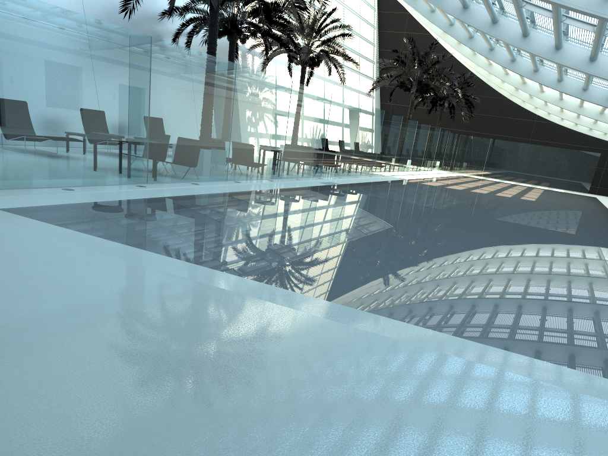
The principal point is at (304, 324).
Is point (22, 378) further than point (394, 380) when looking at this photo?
No

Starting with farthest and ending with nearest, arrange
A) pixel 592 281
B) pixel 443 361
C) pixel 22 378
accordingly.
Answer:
pixel 592 281 > pixel 443 361 > pixel 22 378

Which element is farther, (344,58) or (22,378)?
(344,58)

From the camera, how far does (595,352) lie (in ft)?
15.0

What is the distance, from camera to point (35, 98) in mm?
7801

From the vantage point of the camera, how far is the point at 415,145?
90.3ft

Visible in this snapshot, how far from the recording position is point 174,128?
10.7 metres

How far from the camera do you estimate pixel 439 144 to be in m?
32.4

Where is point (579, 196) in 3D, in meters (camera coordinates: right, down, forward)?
(16.44, -7.62, 30.93)

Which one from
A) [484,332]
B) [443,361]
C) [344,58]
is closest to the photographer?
[443,361]

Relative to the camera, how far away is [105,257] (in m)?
5.13

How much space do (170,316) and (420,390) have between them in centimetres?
190

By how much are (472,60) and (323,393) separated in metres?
27.8

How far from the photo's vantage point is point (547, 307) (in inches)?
230

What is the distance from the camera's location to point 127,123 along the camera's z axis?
374 inches

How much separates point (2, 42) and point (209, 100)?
4.86 meters

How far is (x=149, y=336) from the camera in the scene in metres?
3.50

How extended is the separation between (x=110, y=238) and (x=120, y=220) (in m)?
1.13

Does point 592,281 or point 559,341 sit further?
point 592,281

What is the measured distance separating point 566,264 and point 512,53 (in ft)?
44.8

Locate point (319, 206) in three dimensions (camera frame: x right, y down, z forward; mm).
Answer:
(339, -2543, 11154)

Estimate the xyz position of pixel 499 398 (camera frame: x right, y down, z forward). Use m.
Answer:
(1.26, 0.48, 3.34)

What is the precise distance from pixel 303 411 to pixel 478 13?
1597 cm
